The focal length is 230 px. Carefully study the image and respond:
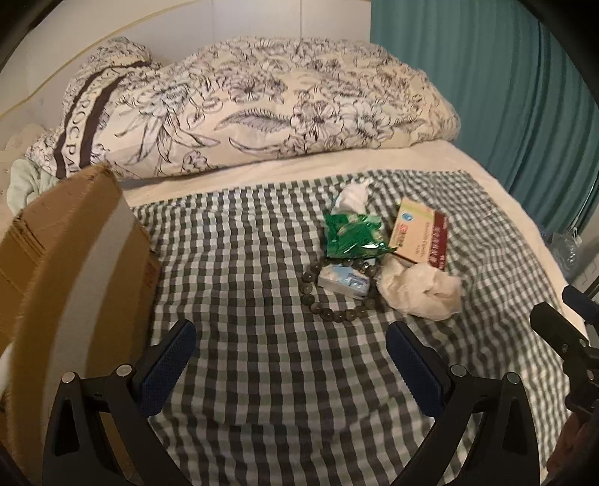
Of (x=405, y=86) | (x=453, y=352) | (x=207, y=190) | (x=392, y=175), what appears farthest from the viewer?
(x=405, y=86)

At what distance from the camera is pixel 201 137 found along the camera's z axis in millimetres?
340

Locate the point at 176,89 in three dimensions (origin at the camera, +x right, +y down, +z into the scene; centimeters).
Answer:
(-21.6, -31.8, 31.3)

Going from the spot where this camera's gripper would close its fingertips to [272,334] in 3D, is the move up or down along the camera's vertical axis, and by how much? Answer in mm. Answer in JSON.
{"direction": "down", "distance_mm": 38}

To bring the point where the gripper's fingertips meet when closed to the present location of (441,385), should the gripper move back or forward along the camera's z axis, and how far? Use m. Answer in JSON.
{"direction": "back", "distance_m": 0.072}

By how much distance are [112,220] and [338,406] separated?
0.813 feet

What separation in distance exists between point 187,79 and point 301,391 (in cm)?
53.0

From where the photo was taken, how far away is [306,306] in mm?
226

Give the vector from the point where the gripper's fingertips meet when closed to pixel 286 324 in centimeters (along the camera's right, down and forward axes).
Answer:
(-0.3, 3.0, 8.4)

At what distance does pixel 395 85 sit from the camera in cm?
41.3

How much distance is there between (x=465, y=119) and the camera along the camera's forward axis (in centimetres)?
104.9

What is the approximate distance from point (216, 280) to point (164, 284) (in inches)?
2.68

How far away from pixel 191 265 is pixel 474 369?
0.340m

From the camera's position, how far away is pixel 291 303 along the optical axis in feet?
0.750

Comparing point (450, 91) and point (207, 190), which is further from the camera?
point (450, 91)

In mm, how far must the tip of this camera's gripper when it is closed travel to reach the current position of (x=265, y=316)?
96

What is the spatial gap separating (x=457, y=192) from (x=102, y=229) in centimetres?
50.5

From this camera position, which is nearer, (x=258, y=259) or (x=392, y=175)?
(x=258, y=259)

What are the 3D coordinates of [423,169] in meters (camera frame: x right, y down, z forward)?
(0.273, -0.178, 0.390)

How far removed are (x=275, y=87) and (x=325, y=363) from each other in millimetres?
456

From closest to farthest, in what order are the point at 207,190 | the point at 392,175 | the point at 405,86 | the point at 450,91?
1. the point at 392,175
2. the point at 207,190
3. the point at 405,86
4. the point at 450,91

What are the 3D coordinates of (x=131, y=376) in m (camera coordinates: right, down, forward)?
(-0.057, 0.043, 0.060)

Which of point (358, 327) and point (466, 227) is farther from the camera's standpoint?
point (466, 227)

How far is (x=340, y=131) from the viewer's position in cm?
39.0

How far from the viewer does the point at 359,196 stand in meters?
0.278

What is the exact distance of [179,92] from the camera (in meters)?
0.315

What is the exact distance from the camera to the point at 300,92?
1.204 feet
